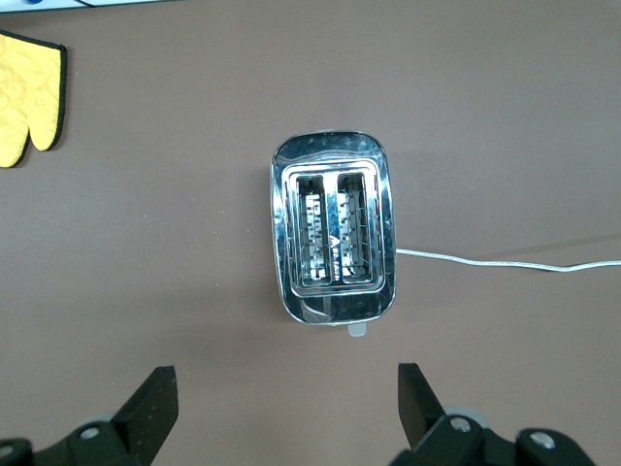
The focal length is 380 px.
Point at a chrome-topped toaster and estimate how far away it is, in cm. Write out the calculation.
Location: (334, 228)
Endpoints: (327, 131), (339, 325)
Size in the image = √((339 − 327)² + (325 − 131)²) = 194 px
Physical size ≈ 24.7 cm
Distance from the camera = focal length × physical size ÷ size in the image = 380 × 24.7 ÷ 194 = 48.4 cm
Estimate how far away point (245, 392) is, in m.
0.670
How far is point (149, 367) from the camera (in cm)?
66.9
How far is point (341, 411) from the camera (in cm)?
67.0
